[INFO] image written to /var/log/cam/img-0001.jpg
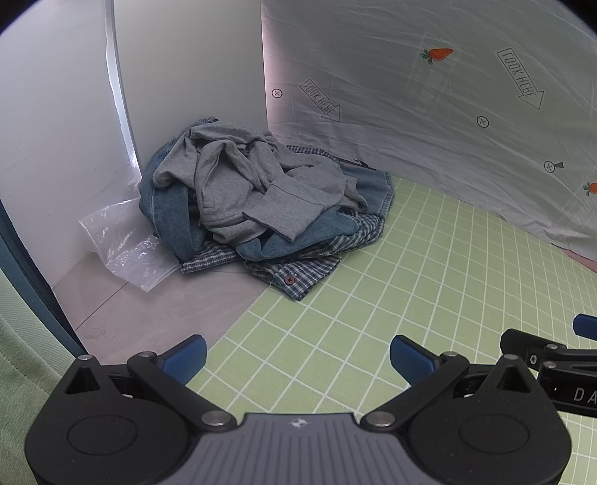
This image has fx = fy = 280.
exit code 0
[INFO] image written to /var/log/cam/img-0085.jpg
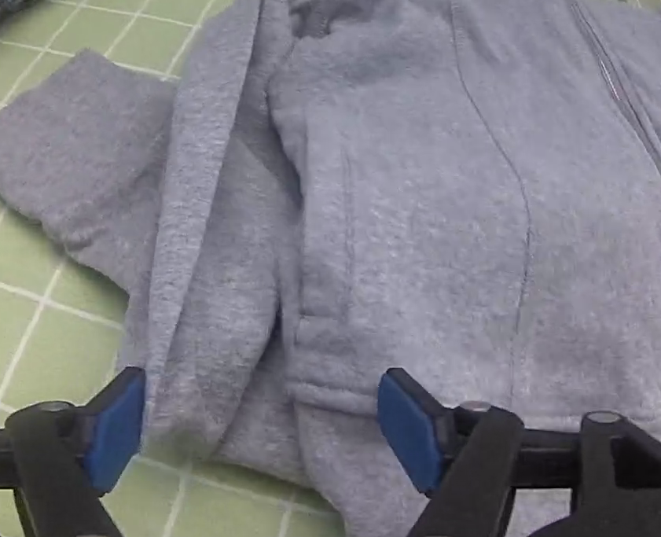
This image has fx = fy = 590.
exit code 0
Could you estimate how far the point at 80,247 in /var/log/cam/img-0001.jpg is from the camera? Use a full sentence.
In camera coordinates, the point at 80,247 in /var/log/cam/img-0001.jpg has a depth of 416 mm.

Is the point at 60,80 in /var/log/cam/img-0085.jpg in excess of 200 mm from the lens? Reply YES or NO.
YES

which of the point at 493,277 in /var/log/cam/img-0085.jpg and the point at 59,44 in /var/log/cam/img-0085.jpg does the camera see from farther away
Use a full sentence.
Between the point at 493,277 in /var/log/cam/img-0085.jpg and the point at 59,44 in /var/log/cam/img-0085.jpg, the more distant from the lens is the point at 59,44 in /var/log/cam/img-0085.jpg.

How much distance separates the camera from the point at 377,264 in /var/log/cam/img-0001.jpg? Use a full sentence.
As far as I can tell, the point at 377,264 in /var/log/cam/img-0001.jpg is 414 mm from the camera.

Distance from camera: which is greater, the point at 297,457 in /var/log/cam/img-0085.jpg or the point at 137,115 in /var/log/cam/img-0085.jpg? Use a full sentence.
Comparing the point at 137,115 in /var/log/cam/img-0085.jpg and the point at 297,457 in /var/log/cam/img-0085.jpg, the more distant object is the point at 137,115 in /var/log/cam/img-0085.jpg.

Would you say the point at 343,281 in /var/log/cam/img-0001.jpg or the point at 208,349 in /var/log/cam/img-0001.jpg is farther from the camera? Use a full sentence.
As for the point at 343,281 in /var/log/cam/img-0001.jpg and the point at 208,349 in /var/log/cam/img-0001.jpg, the farther away is the point at 343,281 in /var/log/cam/img-0001.jpg.

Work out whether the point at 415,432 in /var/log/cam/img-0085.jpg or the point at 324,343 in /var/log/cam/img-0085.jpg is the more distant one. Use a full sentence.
Of the point at 415,432 in /var/log/cam/img-0085.jpg and the point at 324,343 in /var/log/cam/img-0085.jpg, the more remote from the camera is the point at 324,343 in /var/log/cam/img-0085.jpg.

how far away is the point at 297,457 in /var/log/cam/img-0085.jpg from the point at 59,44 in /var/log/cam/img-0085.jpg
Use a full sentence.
The estimated distance from the point at 297,457 in /var/log/cam/img-0085.jpg to the point at 59,44 in /var/log/cam/img-0085.jpg is 259 mm.

